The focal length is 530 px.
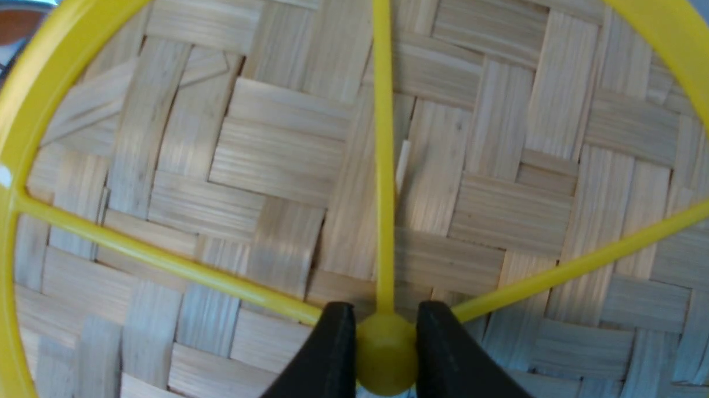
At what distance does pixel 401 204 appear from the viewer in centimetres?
11.4

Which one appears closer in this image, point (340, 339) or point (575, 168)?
point (340, 339)

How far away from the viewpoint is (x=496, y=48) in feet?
0.366

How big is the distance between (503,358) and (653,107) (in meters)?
0.065

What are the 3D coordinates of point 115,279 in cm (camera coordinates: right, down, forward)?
(-5.8, 1.9, 12.9)

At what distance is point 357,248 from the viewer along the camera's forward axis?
11.5 centimetres

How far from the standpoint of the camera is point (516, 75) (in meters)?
0.112

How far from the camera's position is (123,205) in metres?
0.126

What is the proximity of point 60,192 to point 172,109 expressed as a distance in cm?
3.6

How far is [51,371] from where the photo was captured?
0.133 meters

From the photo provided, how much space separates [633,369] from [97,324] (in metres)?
0.126

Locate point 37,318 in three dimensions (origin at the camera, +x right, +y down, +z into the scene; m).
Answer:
(-0.078, 0.030, 0.132)

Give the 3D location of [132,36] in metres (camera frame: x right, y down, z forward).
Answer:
(-0.050, -0.037, 0.122)

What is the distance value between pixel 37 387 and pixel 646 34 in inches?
6.57

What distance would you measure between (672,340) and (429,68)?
0.083 meters

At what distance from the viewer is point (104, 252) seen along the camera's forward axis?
129 mm

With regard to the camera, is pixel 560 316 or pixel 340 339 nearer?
pixel 340 339

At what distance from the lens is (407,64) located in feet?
0.366

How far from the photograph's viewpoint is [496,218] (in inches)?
4.60

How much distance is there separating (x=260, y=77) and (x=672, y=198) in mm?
98
